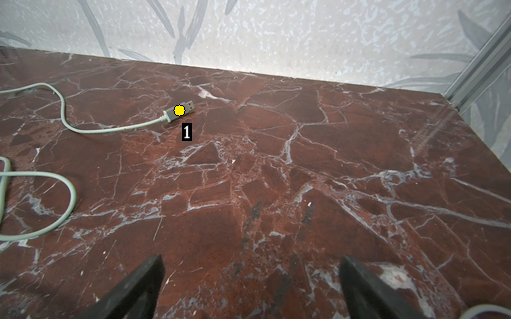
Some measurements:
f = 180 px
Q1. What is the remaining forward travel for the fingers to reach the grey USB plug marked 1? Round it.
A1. about 22 cm

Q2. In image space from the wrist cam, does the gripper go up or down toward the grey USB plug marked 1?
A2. up

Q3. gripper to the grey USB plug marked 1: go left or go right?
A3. left

